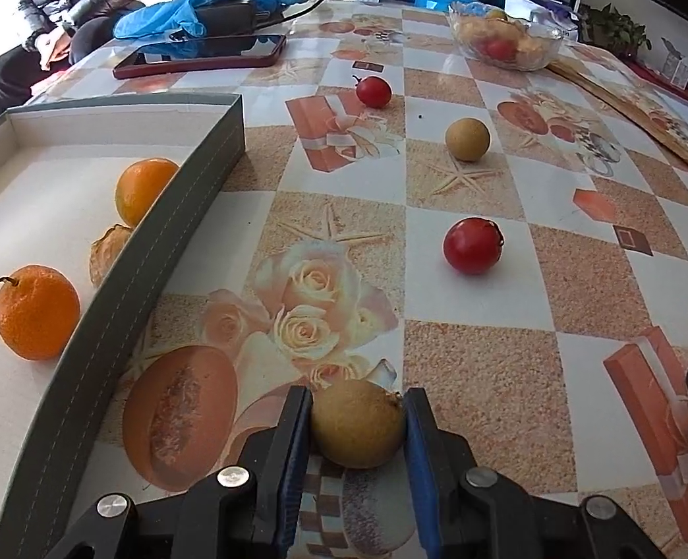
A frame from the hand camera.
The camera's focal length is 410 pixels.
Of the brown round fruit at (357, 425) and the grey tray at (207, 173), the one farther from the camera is the grey tray.
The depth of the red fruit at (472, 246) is 15.4cm.
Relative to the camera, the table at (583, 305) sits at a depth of 15.9cm.
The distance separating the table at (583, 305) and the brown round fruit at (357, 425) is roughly 12.3cm.
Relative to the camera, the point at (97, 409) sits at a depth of 11.2cm.
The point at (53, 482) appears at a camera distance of 8.5cm.
